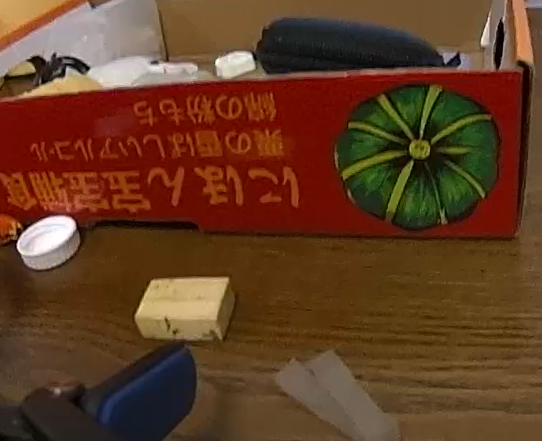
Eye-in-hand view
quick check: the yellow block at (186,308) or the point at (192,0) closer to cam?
Closer: the yellow block at (186,308)
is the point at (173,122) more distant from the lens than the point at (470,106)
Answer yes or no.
Yes
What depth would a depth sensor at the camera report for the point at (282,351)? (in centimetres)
I'd estimate 20.0 cm.
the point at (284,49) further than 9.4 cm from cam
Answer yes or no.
Yes
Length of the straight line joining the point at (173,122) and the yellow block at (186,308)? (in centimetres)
roughly 7.2 cm
